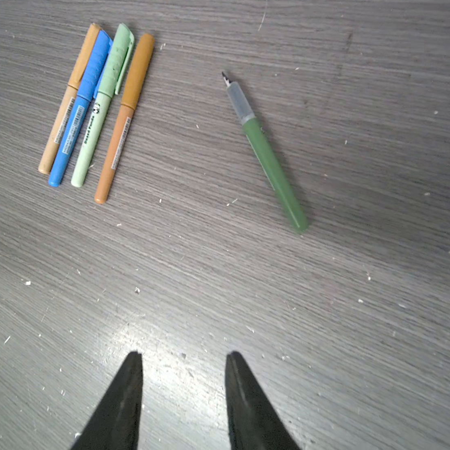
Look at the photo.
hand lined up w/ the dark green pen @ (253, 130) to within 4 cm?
No
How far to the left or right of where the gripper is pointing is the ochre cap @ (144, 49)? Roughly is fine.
Left 3 cm
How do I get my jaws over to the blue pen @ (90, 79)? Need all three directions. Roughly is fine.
Left 8 cm, up 7 cm, forward 21 cm
